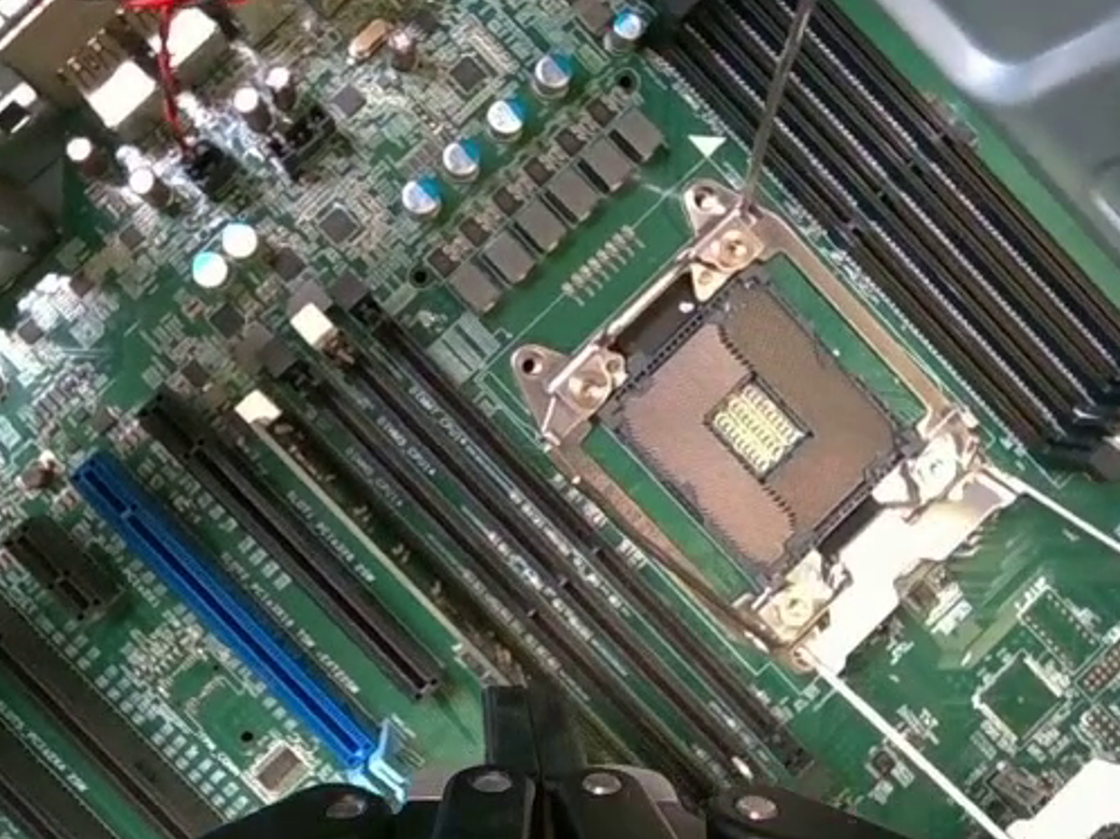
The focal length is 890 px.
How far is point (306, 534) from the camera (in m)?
0.201
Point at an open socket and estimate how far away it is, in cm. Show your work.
Pixel: (768, 421)
Edge pixels: (646, 536), (879, 320)
Span in pixels = √((879 − 646)² + (536 − 320)²) = 318 px
Real span ≈ 7.6 cm
Distance from the camera = focal length × real span / span in pixels = 890 × 7.6 / 318 = 21.3 cm
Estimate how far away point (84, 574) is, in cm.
19.5
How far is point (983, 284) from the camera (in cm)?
21.0
